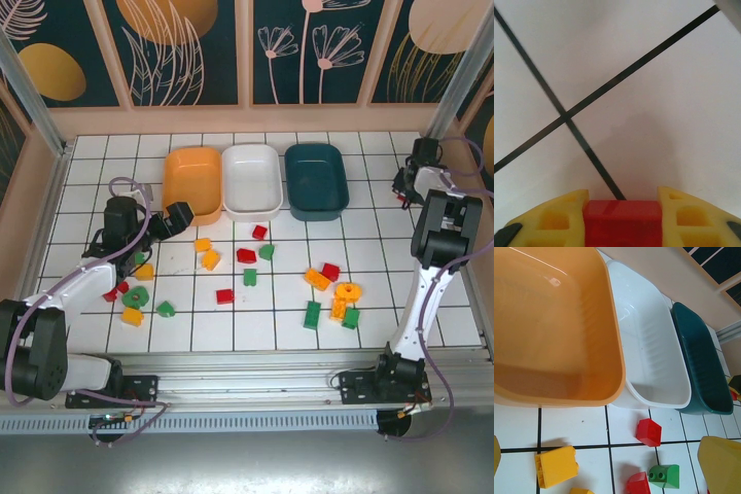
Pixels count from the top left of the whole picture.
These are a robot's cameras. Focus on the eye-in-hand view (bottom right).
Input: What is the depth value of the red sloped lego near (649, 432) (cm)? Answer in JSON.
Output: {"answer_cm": 29.7}
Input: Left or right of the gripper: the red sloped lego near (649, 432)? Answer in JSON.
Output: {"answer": "right"}
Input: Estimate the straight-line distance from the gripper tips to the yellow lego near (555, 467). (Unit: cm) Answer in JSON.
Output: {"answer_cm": 13.2}
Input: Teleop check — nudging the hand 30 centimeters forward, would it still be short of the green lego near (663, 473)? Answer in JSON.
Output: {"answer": false}
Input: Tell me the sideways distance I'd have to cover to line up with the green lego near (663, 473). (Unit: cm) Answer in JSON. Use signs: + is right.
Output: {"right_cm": 9.3}
